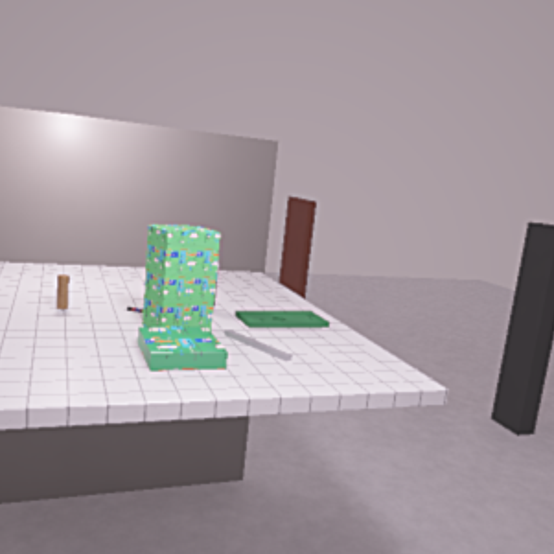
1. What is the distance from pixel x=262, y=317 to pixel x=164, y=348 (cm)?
36.4 centimetres
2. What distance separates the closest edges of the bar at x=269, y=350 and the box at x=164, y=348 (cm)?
6.3 centimetres
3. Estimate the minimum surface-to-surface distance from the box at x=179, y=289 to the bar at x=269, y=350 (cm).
2.9 centimetres
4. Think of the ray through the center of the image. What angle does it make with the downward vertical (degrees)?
79 degrees
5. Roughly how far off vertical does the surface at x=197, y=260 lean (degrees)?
0 degrees
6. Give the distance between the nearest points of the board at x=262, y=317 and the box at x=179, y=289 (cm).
9.4 centimetres
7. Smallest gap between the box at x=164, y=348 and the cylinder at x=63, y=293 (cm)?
25.8 centimetres
